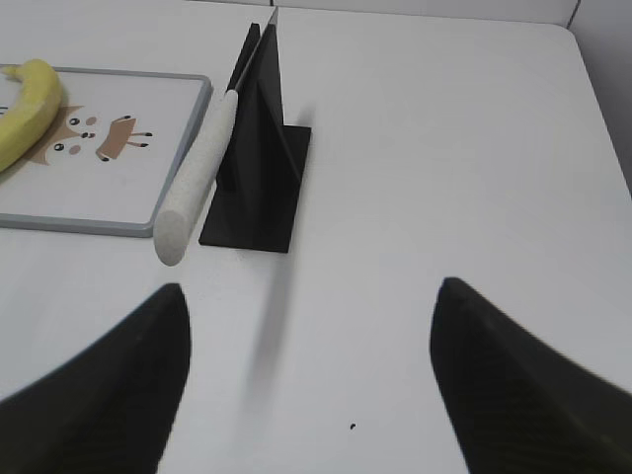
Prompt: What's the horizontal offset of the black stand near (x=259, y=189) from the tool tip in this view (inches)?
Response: 1.6 inches to the left

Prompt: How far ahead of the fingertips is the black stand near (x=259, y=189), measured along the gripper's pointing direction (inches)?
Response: 11.1 inches

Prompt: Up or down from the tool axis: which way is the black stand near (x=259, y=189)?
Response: down

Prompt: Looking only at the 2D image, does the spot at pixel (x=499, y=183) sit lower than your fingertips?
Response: no

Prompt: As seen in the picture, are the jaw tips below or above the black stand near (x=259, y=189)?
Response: below

